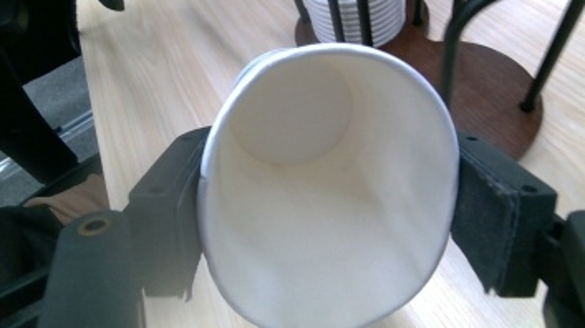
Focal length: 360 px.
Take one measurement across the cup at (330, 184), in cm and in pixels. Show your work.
Real span: about 5.9 cm
Edge pixels: (199, 184), (456, 184)
Apparent span = 456 - 199 = 257 px
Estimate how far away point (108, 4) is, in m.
0.231
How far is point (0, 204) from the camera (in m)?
1.334
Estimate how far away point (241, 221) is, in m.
0.098
